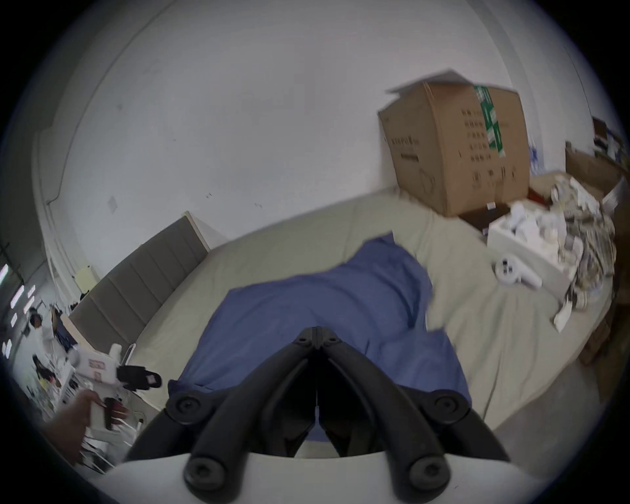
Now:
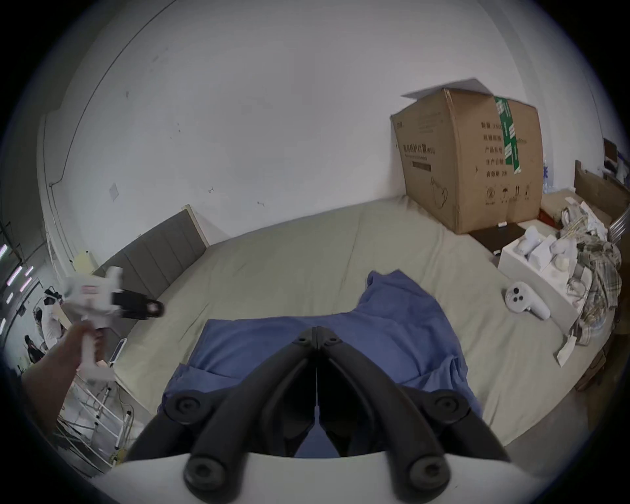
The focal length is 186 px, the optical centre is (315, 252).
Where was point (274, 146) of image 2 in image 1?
[267, 149]
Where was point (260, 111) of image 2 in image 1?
[250, 116]
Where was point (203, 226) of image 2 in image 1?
[203, 232]
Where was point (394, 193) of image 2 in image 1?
[386, 185]
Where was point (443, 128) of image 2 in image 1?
[425, 119]
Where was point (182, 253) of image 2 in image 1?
[185, 259]
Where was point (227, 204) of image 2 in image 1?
[225, 208]
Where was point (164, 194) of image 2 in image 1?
[163, 203]
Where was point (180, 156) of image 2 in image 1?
[176, 165]
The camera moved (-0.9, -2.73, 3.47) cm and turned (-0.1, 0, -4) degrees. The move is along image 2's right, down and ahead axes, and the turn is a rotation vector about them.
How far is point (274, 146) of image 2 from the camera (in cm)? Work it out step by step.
Match in image 1: (267, 149)
Lens distortion: too large to triangulate
Depth ≈ 99.0 cm
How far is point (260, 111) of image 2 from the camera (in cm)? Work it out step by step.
Match in image 1: (250, 116)
Lens distortion: too large to triangulate
Depth ≈ 88.0 cm
